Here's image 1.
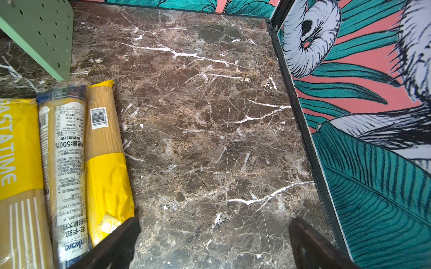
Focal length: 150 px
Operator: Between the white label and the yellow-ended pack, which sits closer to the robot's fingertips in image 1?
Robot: the yellow-ended pack
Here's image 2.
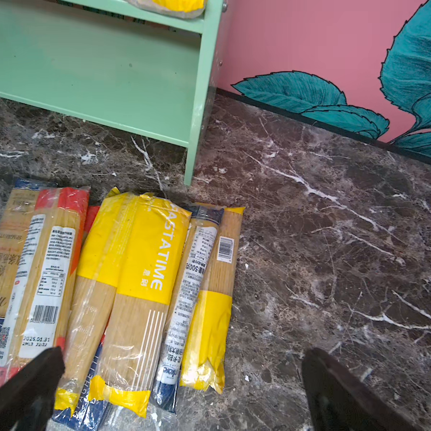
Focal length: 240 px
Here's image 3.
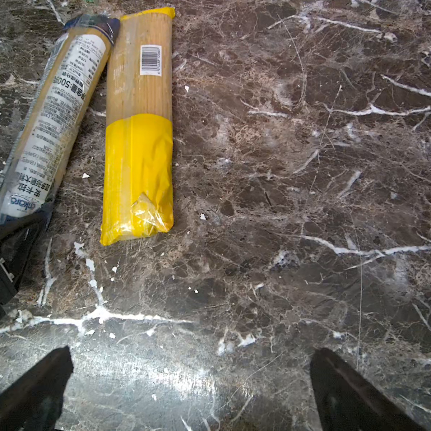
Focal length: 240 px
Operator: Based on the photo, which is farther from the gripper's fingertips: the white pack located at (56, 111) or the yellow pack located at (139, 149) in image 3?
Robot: the white pack
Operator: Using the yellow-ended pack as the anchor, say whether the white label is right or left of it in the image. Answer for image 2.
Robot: left
